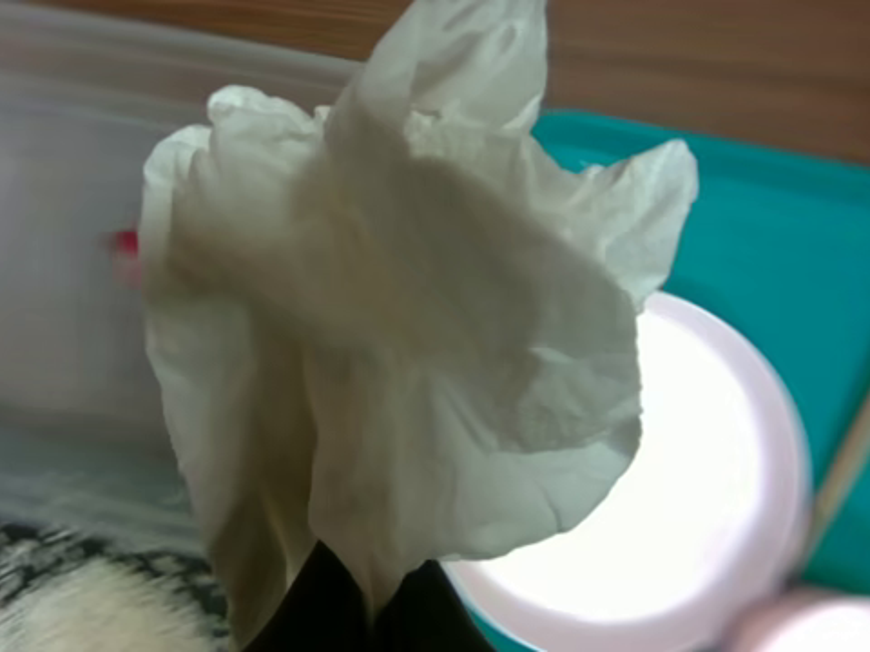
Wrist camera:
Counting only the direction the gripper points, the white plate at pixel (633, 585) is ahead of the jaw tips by 0.143 meters.
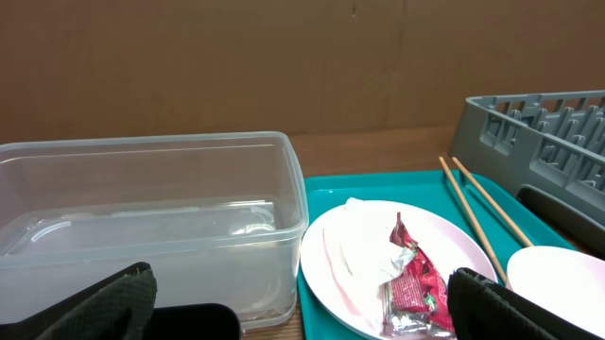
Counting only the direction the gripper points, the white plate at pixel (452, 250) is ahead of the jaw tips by 0.188 meters.
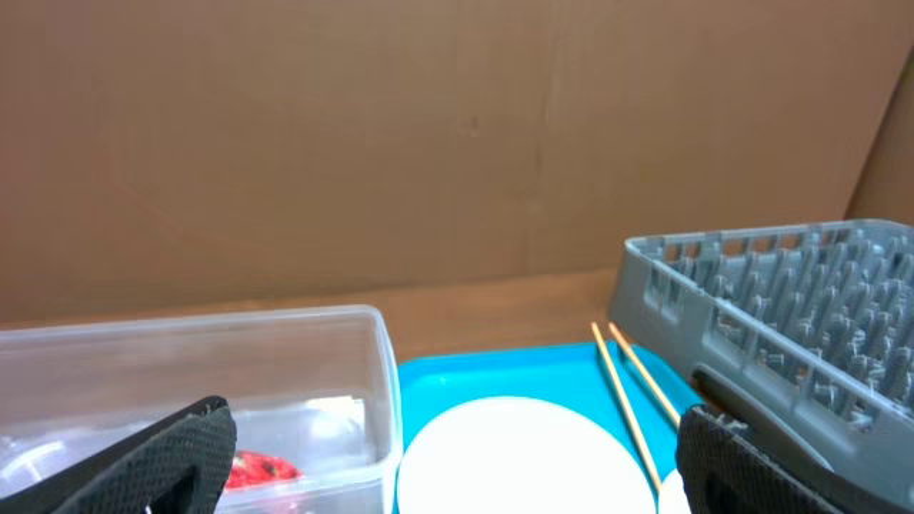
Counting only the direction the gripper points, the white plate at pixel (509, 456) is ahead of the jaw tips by 0.203 meters.
